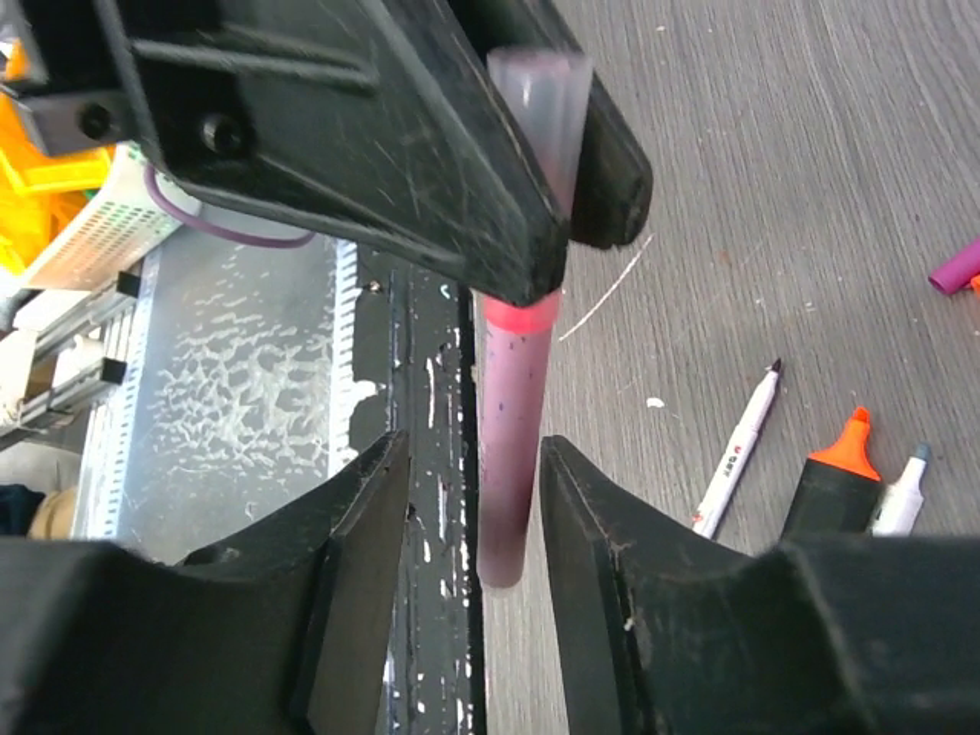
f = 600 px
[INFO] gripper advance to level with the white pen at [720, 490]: 0.05 m
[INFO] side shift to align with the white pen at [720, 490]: 0.11 m to the right
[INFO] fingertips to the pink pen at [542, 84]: 0.09 m
